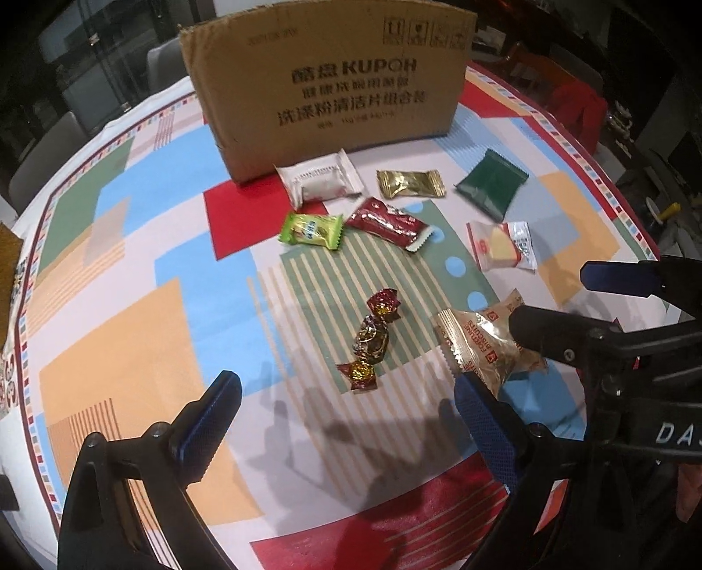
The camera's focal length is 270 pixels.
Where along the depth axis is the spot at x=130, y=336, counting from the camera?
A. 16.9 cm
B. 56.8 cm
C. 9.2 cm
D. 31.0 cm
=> A.
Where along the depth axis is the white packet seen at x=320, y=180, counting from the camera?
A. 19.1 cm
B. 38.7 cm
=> A.
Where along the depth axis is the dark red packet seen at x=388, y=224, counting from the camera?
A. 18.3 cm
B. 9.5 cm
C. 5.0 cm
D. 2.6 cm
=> A.
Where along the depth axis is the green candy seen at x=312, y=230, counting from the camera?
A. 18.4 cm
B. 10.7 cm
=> A.
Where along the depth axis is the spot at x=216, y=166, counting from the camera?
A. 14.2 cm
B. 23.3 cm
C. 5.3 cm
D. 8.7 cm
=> B.
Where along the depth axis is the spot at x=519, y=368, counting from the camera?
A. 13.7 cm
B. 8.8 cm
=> A.
